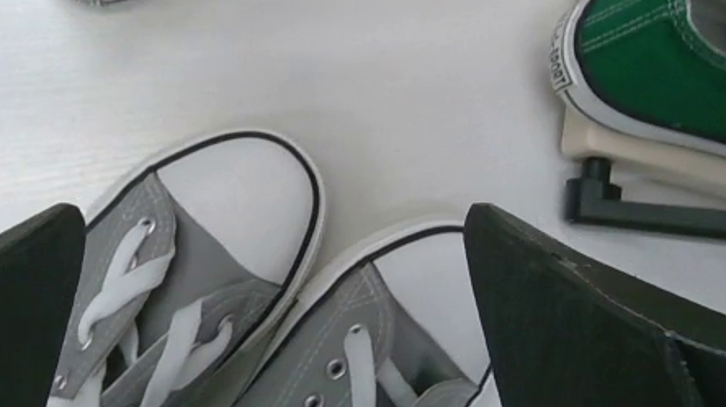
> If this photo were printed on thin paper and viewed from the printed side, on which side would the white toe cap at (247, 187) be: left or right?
Left
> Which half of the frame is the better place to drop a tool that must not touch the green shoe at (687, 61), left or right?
Left
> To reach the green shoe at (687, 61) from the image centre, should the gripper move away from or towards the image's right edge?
Towards
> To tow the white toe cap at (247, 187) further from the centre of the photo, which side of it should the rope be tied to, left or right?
Left
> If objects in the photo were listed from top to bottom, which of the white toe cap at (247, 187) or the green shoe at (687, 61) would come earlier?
The green shoe
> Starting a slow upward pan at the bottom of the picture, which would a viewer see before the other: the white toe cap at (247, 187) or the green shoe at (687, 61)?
The white toe cap
